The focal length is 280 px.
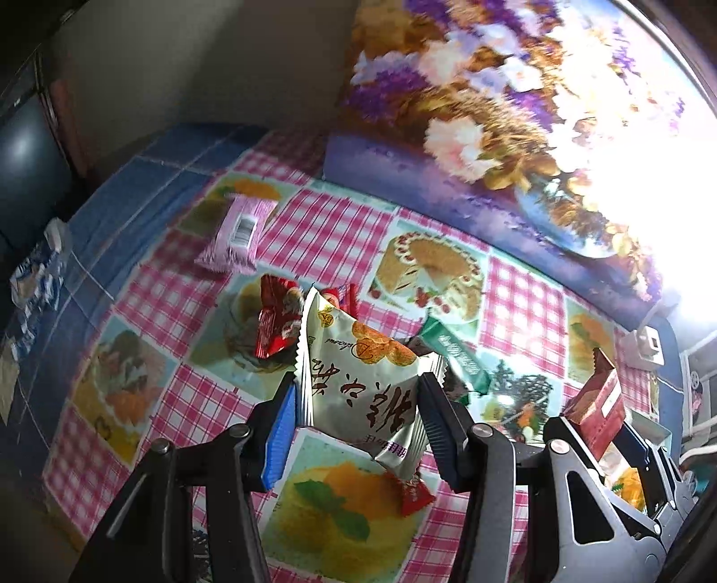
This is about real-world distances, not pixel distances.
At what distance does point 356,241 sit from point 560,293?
27.7 cm

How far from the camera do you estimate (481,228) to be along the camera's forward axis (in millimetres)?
302

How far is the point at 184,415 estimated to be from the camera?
0.19 meters

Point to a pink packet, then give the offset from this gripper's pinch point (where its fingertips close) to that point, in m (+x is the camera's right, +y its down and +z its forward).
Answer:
(238, 233), offset (-0.112, -0.105, 0.106)

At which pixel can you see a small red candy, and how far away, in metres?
(415, 493), 0.172 metres

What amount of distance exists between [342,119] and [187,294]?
10.24 inches

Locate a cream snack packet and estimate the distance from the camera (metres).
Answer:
(354, 354), 0.118 metres

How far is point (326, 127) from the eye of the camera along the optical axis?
380 mm

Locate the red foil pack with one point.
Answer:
(598, 399)

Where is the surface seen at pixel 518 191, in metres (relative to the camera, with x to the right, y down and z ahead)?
(0.182, -0.132, 0.253)

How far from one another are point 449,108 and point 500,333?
0.24 meters

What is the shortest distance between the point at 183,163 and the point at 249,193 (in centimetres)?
18.2

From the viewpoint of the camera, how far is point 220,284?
0.25 m

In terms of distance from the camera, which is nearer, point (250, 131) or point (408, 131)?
point (408, 131)

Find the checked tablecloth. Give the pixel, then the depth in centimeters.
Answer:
[323,224], 29.7 centimeters

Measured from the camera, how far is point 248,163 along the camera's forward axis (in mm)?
345

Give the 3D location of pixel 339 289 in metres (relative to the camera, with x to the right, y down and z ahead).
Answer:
(-0.016, -0.017, 0.244)

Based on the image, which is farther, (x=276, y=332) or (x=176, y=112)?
(x=176, y=112)

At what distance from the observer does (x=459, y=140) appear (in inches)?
9.56

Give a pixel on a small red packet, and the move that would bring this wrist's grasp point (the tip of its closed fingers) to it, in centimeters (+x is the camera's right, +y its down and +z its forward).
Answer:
(278, 323), offset (-5.8, -2.3, 6.8)

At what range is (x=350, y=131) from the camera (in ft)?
0.91

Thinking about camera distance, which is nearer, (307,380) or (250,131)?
(307,380)

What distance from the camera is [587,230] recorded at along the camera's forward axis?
0.24 meters
